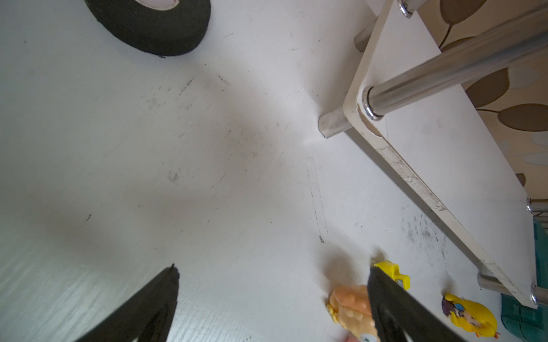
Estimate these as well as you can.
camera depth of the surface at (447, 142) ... 242 millimeters
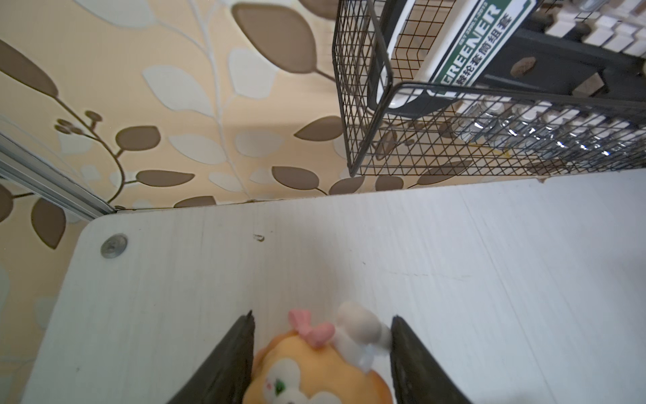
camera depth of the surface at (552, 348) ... 119 millimeters
